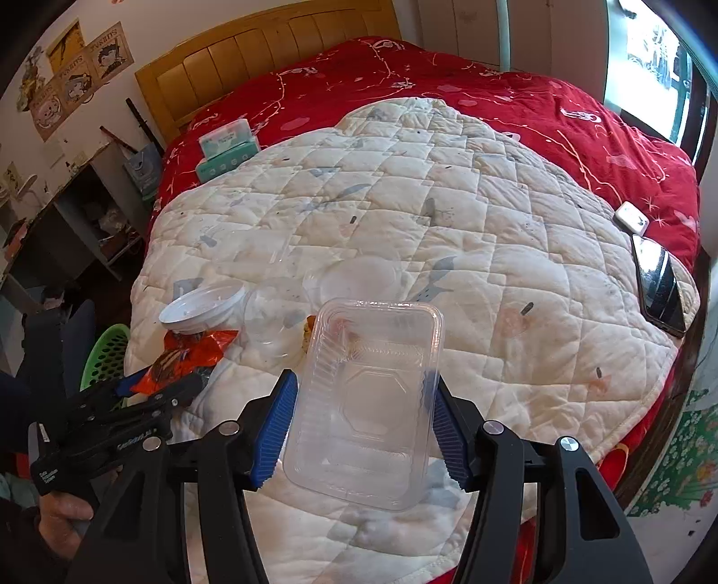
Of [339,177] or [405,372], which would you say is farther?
[339,177]

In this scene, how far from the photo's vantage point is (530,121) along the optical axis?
0.490 meters

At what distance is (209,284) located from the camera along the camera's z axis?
291 millimetres

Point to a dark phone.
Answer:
(660,287)

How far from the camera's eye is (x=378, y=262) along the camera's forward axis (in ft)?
0.892

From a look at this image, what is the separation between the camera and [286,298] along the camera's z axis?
270 millimetres

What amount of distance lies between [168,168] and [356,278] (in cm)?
120.4

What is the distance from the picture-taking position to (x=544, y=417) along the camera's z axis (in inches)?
5.98

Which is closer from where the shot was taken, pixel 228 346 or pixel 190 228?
pixel 228 346

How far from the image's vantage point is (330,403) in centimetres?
14.3

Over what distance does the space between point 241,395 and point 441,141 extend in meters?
0.508

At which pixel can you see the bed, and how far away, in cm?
[561,134], 41.9 cm

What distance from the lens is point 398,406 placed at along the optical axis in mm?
134

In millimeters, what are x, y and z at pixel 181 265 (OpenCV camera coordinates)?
(-238, -54, 313)

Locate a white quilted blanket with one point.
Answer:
(449,216)

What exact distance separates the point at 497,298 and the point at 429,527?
17.7cm

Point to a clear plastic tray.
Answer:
(367,404)

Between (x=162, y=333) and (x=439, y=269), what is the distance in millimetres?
298

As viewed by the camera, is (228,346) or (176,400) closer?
(176,400)

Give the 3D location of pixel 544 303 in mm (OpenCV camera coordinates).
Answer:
(151, -3, 188)

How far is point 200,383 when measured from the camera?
192 mm
